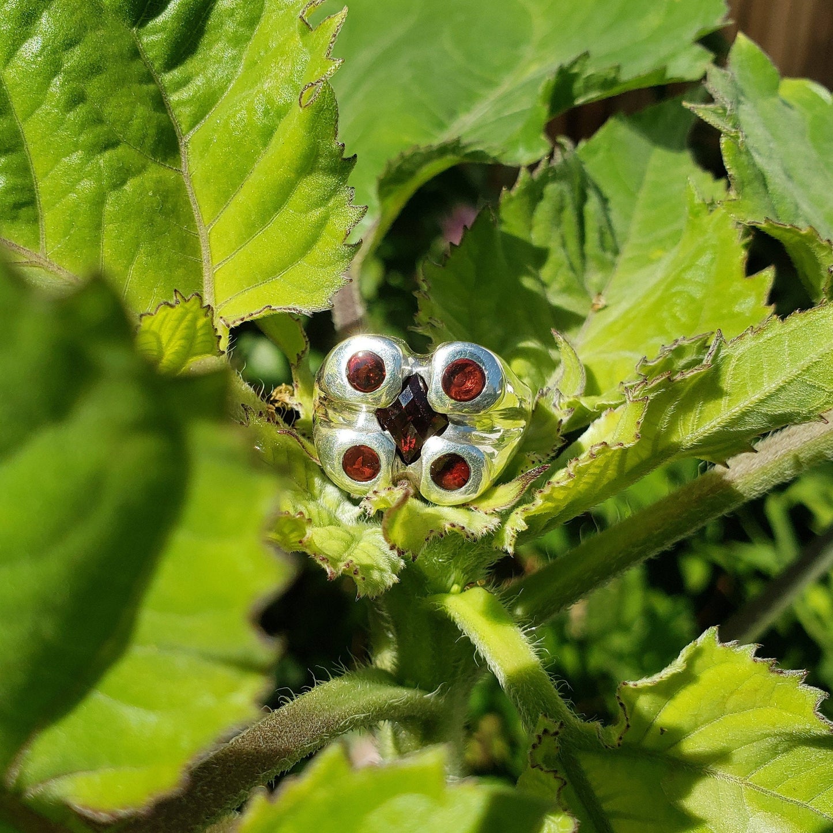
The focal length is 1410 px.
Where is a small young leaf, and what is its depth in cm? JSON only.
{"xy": [425, 520], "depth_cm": 15.3}
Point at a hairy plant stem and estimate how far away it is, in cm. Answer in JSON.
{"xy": [424, 664], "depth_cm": 17.0}
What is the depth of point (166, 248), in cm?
16.3
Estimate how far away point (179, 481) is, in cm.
10.2
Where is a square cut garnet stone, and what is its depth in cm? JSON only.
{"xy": [411, 419], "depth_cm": 16.3}
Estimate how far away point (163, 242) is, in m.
0.163
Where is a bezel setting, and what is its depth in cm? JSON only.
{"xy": [460, 436], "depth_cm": 15.8}
